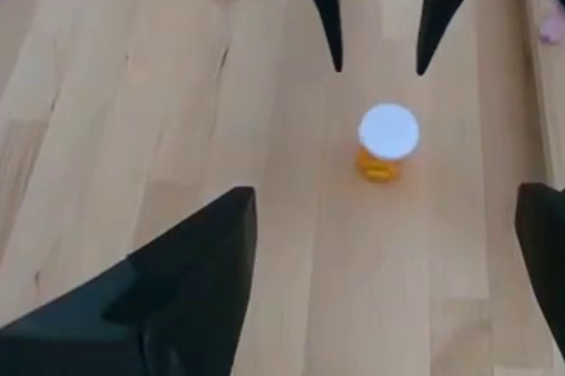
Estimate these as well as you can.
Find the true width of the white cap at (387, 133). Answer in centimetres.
The span of the white cap at (387, 133) from edge to edge is 4.5 centimeters.
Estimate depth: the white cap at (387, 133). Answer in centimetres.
In camera coordinates, the white cap at (387, 133) has a depth of 41.1 centimeters.
